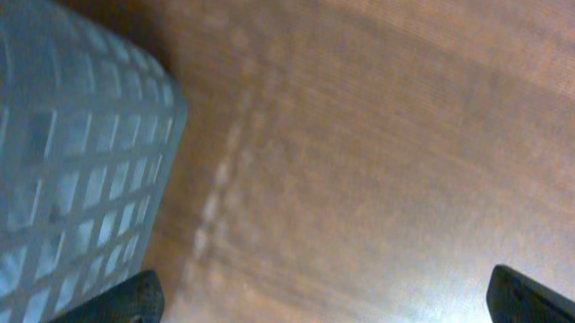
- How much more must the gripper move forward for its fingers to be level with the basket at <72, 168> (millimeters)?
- 87 millimeters
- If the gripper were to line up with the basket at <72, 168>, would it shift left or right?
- left
